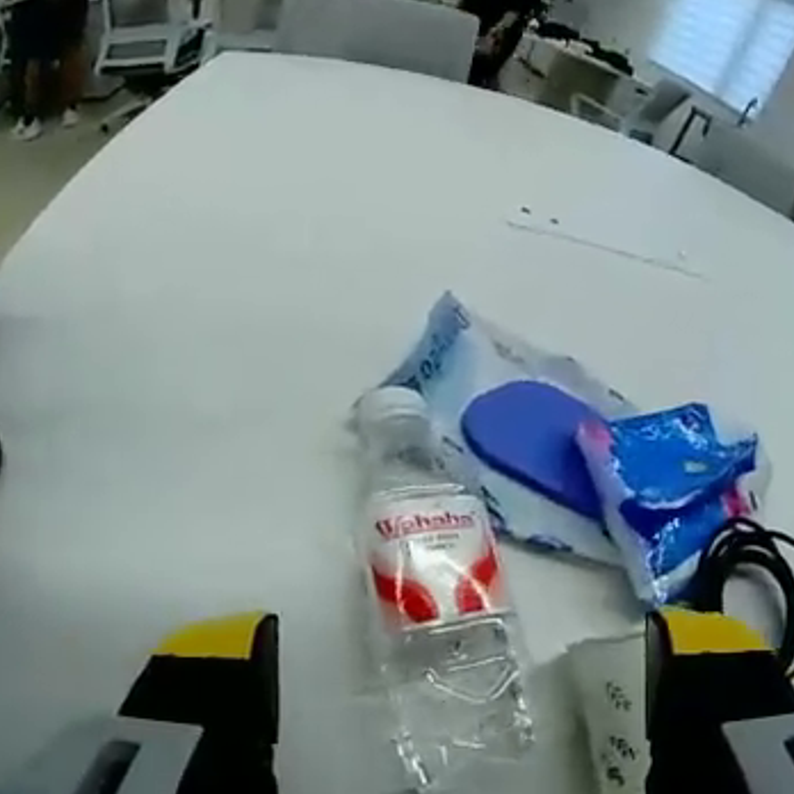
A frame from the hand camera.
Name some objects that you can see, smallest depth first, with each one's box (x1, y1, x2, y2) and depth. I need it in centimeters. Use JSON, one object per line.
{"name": "clear plastic water bottle", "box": [356, 388, 532, 794], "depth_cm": 15.2}
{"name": "blue plastic packet", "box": [577, 404, 767, 605], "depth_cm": 25.4}
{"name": "white blue plastic package", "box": [383, 292, 637, 566], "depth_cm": 28.8}

